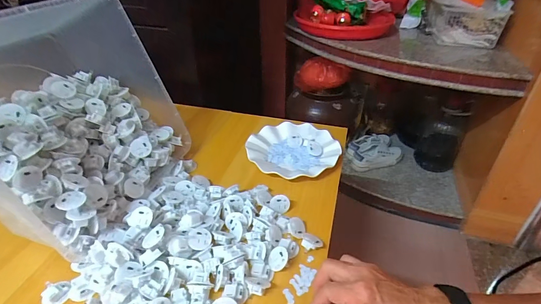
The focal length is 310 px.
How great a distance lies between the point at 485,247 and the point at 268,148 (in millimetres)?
903

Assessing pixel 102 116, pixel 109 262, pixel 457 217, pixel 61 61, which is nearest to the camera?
pixel 109 262

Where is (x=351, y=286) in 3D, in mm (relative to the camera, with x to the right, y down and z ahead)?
(88, 146, 335)

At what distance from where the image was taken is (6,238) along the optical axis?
46.1 cm

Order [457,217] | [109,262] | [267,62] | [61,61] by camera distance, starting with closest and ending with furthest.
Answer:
[109,262], [61,61], [457,217], [267,62]

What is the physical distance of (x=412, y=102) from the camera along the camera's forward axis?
1352 millimetres

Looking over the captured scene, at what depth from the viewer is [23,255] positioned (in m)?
0.46

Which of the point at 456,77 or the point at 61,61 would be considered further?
the point at 456,77

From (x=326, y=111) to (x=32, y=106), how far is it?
38.08 inches

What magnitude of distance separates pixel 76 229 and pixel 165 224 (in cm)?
10.7

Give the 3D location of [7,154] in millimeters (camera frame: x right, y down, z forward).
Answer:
(-328, 2, 415)

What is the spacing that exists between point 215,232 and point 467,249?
3.282ft

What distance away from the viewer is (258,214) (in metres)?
0.51

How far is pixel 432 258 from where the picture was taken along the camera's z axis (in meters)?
1.10

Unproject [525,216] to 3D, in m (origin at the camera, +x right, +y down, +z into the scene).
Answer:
(0.825, 0.209, 0.953)

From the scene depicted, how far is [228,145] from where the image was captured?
79.3 centimetres

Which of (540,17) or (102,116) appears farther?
(540,17)

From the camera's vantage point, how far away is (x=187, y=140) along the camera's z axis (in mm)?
635

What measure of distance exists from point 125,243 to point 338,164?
37.8cm

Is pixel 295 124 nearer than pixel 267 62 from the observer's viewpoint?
Yes

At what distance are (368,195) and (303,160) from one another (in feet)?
2.18

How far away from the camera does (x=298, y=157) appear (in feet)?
2.05

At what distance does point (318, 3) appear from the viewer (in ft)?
3.62
